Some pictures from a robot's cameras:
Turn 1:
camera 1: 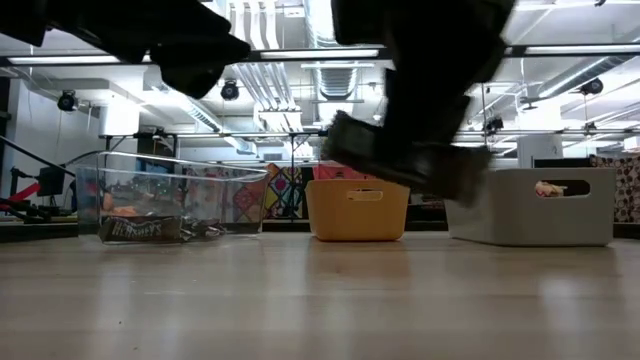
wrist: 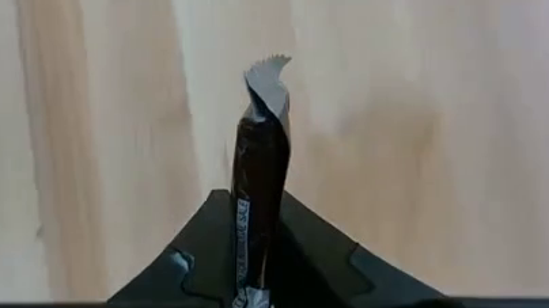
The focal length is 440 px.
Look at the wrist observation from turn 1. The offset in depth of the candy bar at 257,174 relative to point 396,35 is -8.3 cm.
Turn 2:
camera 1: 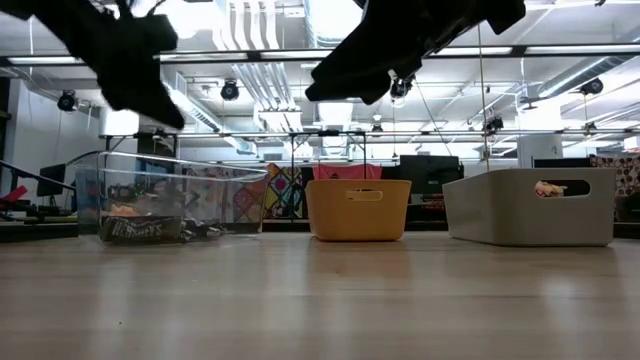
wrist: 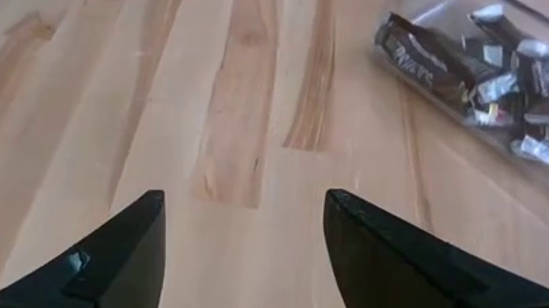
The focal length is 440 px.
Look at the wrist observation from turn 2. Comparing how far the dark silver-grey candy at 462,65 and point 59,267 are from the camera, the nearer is point 59,267.
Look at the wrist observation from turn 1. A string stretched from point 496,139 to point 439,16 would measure 4.7 cm.
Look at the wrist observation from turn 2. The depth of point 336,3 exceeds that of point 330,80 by 5.3 cm.
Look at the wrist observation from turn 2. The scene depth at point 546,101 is 32.4 cm.
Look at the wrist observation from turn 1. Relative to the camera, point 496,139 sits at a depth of 16.2 cm.
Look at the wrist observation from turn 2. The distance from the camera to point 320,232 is 26.5 cm.
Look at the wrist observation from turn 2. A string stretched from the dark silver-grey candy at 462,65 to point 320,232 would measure 15.6 cm.
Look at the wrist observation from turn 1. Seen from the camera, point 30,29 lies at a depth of 19.1 cm.
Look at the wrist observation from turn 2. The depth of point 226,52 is 33.9 cm.
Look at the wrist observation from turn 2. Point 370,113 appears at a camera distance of 32.1 cm.
